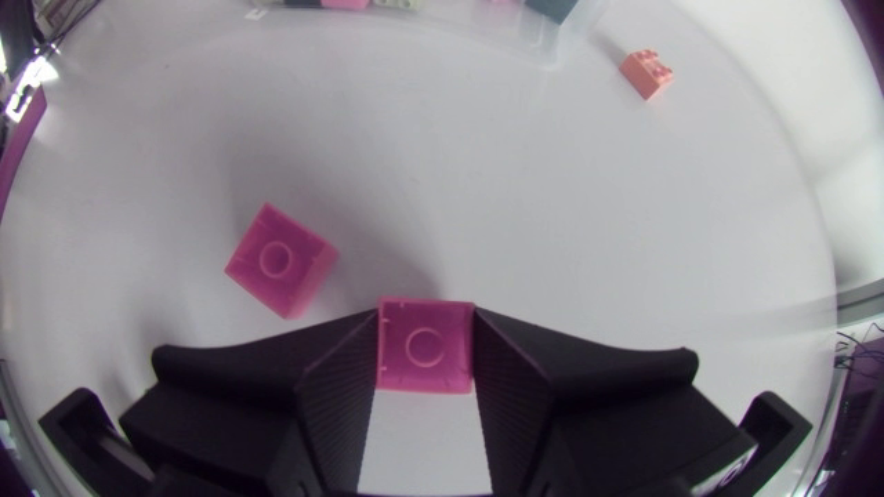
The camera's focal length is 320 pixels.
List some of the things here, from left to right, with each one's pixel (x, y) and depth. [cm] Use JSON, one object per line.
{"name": "clear plastic container", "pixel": [542, 31], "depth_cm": 17.6}
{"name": "orange toy brick", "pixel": [642, 68], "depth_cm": 15.7}

